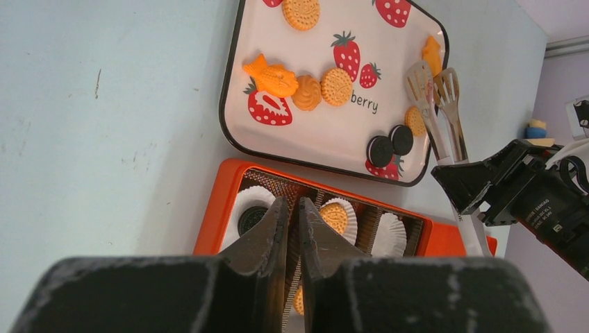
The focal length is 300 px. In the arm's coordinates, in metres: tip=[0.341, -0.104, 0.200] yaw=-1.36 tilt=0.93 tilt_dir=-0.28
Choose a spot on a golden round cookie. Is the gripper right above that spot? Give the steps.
Golden round cookie: pixel (336, 81)
Spot straight below the gripper: (197, 171)
Gap right in the picture ~ 0.170 m
Gap up in the picture ~ 0.105 m
Picture right, in the arm's axes = (cos(yaw), sin(yaw)) = (cos(-1.36), sin(-1.36)) = (0.209, -0.978)
Picture up, in the arm's axes = (-sin(yaw), cos(yaw)) = (0.978, 0.209)
Move = gap right * picture right + gap up * picture up = 0.170 * (0.209, -0.978) + 0.105 * (0.978, 0.209) = (0.138, -0.144) m
Goal = tip + move = (0.341, -0.104) + (0.138, -0.144) = (0.479, -0.248) m
Distance to move = sqrt(0.138**2 + (-0.144)**2) = 0.199 m
Lined up (within 0.02 m)? 0.199 >= 0.02, so no
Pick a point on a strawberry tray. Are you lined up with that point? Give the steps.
Strawberry tray: pixel (367, 38)
Spot straight below the gripper: (197, 171)
Gap right in the picture ~ 0.231 m
Gap up in the picture ~ 0.170 m
Picture right, in the arm's axes = (cos(yaw), sin(yaw)) = (cos(-1.36), sin(-1.36)) = (0.209, -0.978)
Picture up, in the arm's axes = (-sin(yaw), cos(yaw)) = (0.978, 0.209)
Move = gap right * picture right + gap up * picture up = 0.231 * (0.209, -0.978) + 0.170 * (0.978, 0.209) = (0.215, -0.190) m
Goal = tip + move = (0.341, -0.104) + (0.215, -0.190) = (0.556, -0.294) m
Distance to move = sqrt(0.215**2 + (-0.190)**2) = 0.287 m
Lined up (within 0.02 m)? 0.287 >= 0.02, so no
